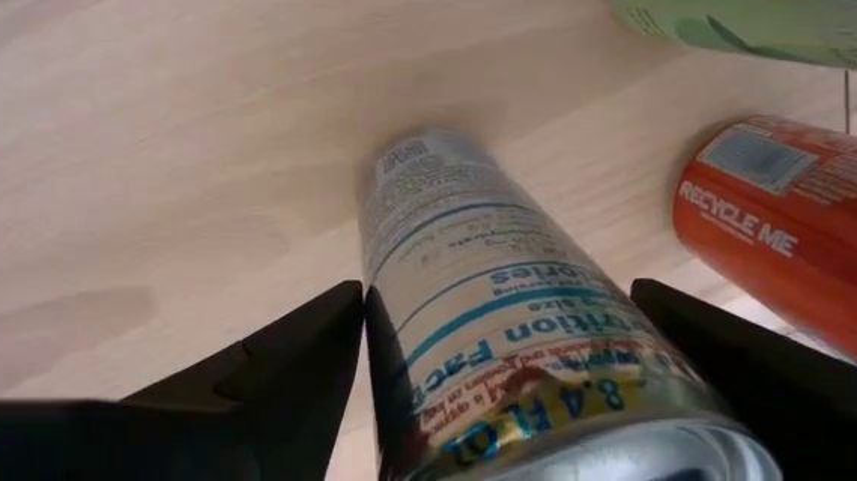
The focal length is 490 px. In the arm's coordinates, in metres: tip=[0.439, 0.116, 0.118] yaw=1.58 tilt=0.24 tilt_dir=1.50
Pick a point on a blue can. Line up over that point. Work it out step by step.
Blue can: pixel (483, 293)
Going straight down, the gripper lands at: (433, 185)
Gap right in the image ~ -0.013 m (measured in the arm's xy plane; from this camera angle, the point appears right of the landing spot)
Gap up in the image ~ 0.017 m (measured in the arm's xy plane; from this camera angle, the point appears below the landing spot)
Image right, in the arm's axes = (cos(yaw), sin(yaw)) = (cos(1.58), sin(1.58)) = (-0.009, 1.000)
Image up, in the arm's axes = (-sin(yaw), cos(yaw)) = (-1.000, -0.009)
Move = gap right * image right + gap up * image up = -0.013 * (-0.009, 1.000) + 0.017 * (-1.000, -0.009) = (-0.017, -0.013) m
New position = tip + move = (0.439, 0.116) + (-0.017, -0.013) = (0.422, 0.103) m
Distance to move = sqrt((-0.017)**2 + (-0.013)**2) = 0.021 m
Lined up before the move (within 0.02 m)? 0.021 >= 0.02, so no
